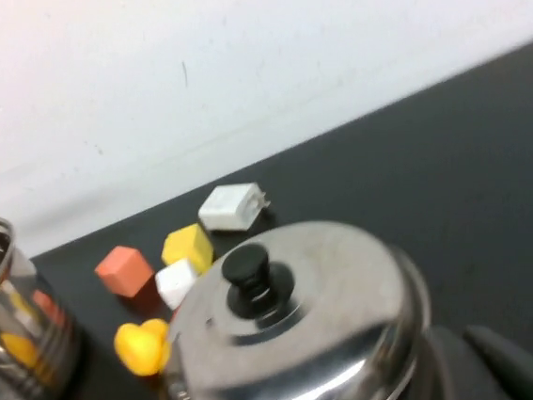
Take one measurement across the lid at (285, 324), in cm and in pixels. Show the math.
True size ≈ 19.7 cm
Edge pixels: (171, 324), (429, 324)
Size in the image = 429 - 171 = 258 px
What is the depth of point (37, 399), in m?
0.487
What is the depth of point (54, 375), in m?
0.504
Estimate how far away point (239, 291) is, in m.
0.420
